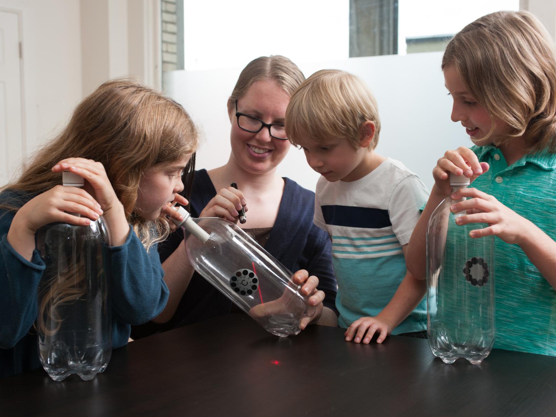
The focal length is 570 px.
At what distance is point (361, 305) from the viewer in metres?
1.34

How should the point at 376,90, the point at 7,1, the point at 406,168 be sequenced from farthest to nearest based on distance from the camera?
the point at 7,1, the point at 376,90, the point at 406,168

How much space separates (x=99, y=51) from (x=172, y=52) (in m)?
0.44

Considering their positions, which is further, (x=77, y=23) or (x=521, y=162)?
(x=77, y=23)

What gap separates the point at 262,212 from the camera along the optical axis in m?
1.72

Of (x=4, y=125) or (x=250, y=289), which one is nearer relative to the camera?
(x=250, y=289)

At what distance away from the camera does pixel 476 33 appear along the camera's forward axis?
3.56 ft

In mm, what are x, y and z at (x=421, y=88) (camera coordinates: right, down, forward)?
(586, -488, 2323)

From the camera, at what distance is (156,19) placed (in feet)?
11.0

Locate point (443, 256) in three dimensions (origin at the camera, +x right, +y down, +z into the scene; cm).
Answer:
(28, 8, 95)

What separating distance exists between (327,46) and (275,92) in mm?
1198

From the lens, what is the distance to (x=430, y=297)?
3.17ft

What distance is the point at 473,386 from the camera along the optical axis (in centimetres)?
81

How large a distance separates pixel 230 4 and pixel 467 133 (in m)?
2.29

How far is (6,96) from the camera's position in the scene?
316 cm

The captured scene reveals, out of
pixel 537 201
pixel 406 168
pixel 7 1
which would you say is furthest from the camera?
pixel 7 1

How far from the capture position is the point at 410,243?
44.6 inches

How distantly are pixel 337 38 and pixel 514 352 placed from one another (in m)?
1.97

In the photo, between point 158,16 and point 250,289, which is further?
point 158,16

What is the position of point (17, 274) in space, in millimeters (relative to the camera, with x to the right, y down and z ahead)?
(-387, 98, 839)

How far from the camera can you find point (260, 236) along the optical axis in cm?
168

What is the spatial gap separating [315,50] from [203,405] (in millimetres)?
2215

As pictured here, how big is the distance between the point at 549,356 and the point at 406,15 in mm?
1806
